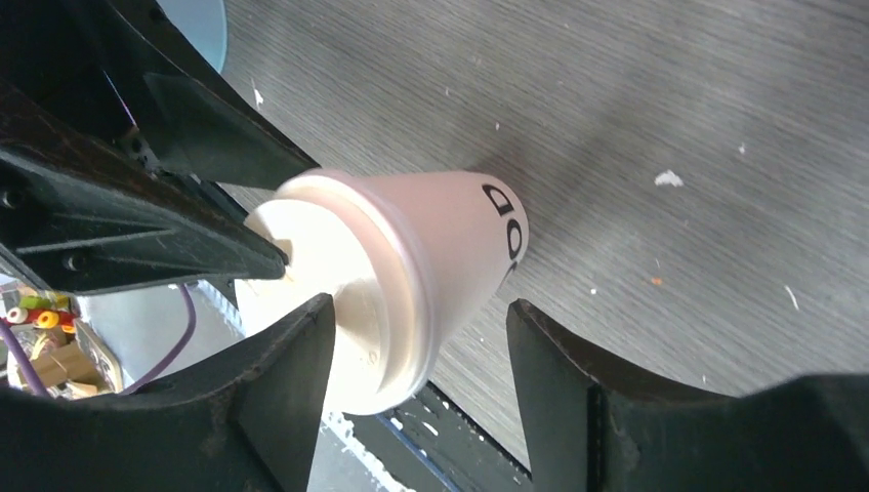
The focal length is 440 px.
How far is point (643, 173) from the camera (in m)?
0.191
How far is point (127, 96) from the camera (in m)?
0.166
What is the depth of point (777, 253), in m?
0.171
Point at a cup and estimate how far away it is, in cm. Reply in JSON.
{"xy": [406, 243], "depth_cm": 13.6}
